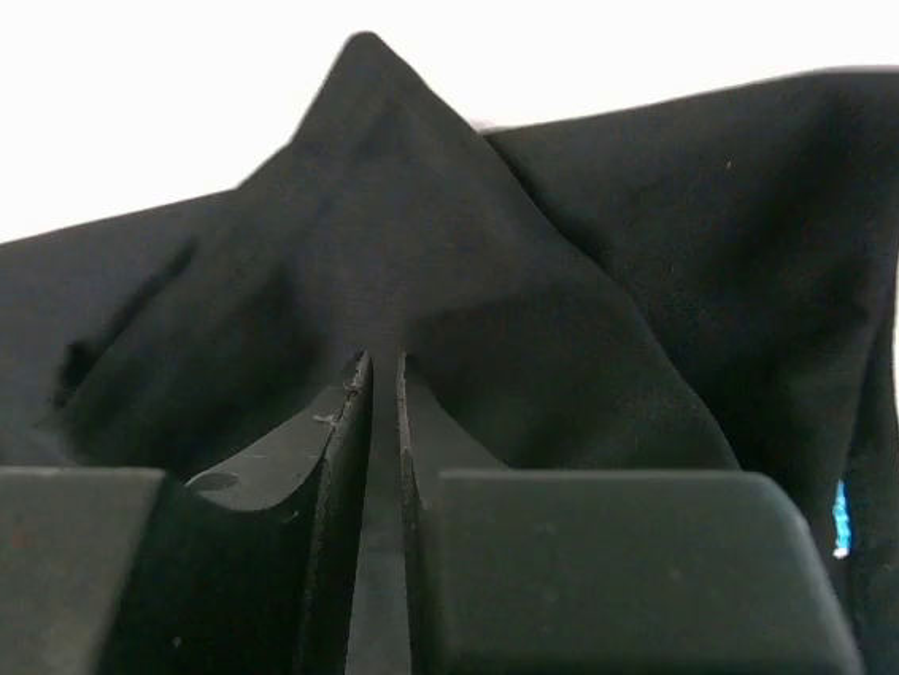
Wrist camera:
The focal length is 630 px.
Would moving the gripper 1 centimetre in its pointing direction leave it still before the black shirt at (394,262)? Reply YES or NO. YES
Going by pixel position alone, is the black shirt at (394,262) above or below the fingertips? above
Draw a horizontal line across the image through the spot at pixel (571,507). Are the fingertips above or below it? above
